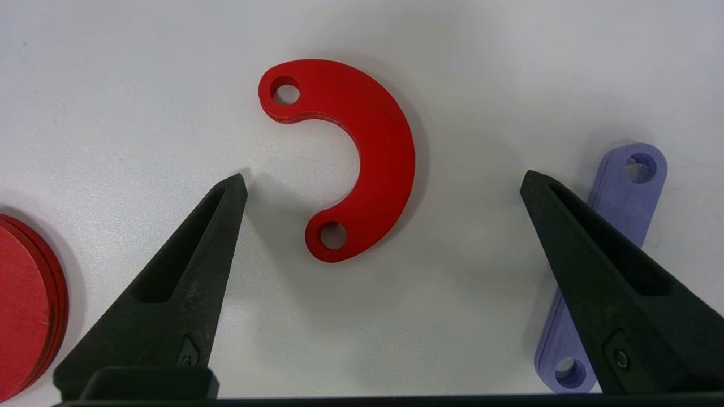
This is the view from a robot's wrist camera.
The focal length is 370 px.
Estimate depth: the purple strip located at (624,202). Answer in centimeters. Estimated at 12.0cm.
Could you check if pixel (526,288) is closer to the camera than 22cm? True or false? True.
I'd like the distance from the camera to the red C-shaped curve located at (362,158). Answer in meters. Somewhere near 0.123m.
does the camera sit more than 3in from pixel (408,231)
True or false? True.
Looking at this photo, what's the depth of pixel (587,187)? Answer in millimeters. I'd estimate 128mm.
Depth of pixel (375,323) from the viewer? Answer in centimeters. The depth is 12.8cm.
